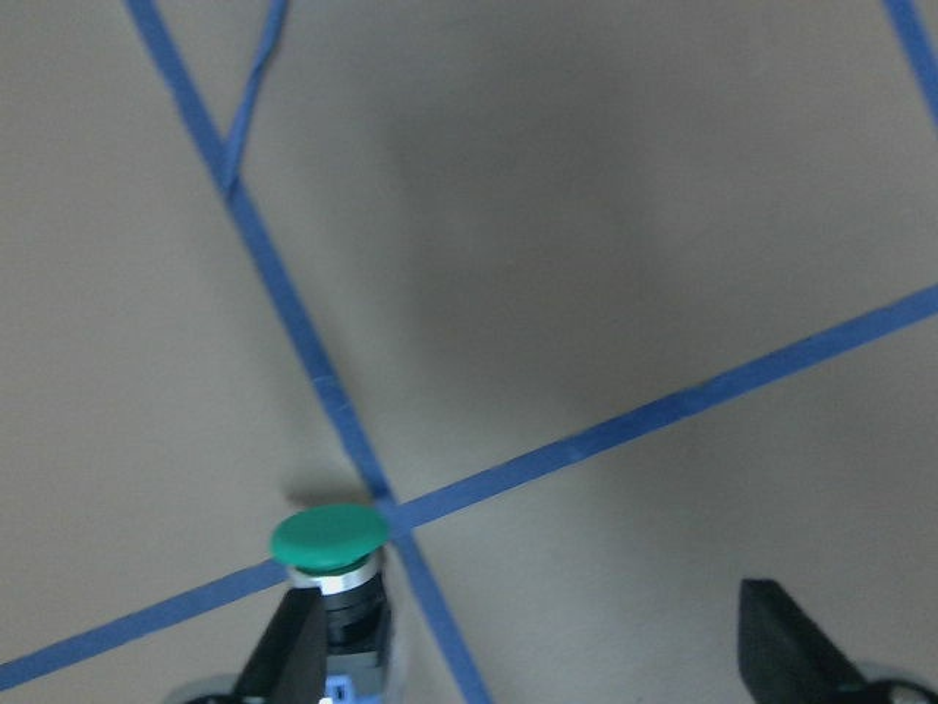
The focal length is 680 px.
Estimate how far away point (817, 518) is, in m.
0.244
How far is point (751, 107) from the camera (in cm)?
23.1
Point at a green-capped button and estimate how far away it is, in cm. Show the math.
Pixel: (327, 539)
Edges: (271, 539), (386, 539)
Size in the image = 386 − 271 = 115 px
Physical size ≈ 3.9 cm
Distance from the camera = focal length × physical size ÷ size in the image = 680 × 3.9 ÷ 115 = 23.1 cm
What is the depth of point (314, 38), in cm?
23.2
